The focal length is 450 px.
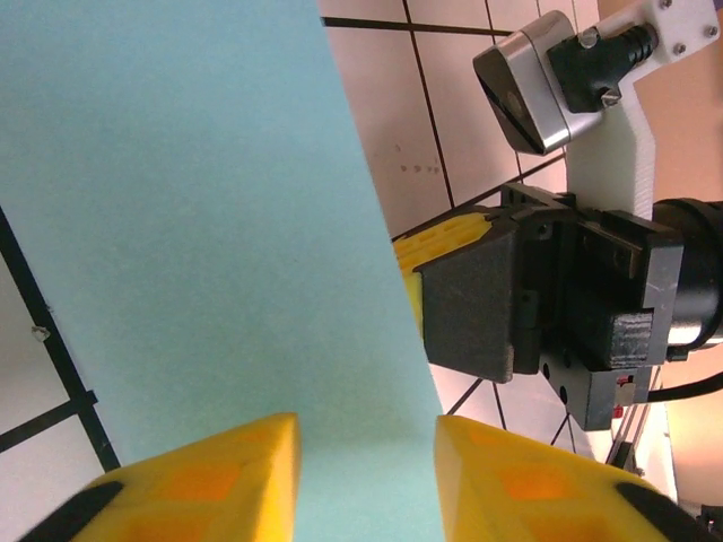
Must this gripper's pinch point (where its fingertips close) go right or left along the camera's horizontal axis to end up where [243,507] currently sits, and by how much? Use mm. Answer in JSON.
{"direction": "left", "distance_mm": 17}

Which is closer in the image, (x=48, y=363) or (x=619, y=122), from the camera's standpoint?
(x=48, y=363)

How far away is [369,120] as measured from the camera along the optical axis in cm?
20.5

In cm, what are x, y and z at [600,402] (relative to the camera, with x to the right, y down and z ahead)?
(7.8, 4.2, 14.4)

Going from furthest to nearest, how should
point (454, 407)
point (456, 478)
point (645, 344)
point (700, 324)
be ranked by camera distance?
point (454, 407)
point (700, 324)
point (645, 344)
point (456, 478)

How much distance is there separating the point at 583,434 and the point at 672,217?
11.54 inches

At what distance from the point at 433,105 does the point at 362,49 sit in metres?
0.057

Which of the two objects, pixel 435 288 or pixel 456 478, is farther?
pixel 435 288

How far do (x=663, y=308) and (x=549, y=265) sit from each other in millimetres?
38

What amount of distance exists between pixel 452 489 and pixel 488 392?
209 mm

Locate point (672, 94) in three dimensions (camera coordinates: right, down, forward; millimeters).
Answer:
(372, -213, 525)

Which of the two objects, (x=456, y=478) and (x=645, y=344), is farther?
(x=645, y=344)

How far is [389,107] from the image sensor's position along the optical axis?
0.708ft

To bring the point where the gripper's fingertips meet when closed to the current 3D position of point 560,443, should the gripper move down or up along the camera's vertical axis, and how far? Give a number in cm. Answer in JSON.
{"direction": "down", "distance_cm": 10.2}

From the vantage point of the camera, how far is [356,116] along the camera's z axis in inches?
7.81

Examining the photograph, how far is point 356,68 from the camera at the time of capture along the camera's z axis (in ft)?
0.656

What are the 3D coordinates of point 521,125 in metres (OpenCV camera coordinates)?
(0.059, -0.053, 0.161)

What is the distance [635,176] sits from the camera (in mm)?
146

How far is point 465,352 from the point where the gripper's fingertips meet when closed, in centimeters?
7.9

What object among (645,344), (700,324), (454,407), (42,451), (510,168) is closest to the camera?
(42,451)

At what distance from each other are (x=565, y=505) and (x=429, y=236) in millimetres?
133

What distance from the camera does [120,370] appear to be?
0.122 metres

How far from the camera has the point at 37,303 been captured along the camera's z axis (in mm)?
111

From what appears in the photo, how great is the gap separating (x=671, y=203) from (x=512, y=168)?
0.145 metres

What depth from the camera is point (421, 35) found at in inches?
9.40

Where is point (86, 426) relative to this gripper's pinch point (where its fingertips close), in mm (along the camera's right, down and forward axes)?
(-74, 6, 24)

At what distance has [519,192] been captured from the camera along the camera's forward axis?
0.630 ft
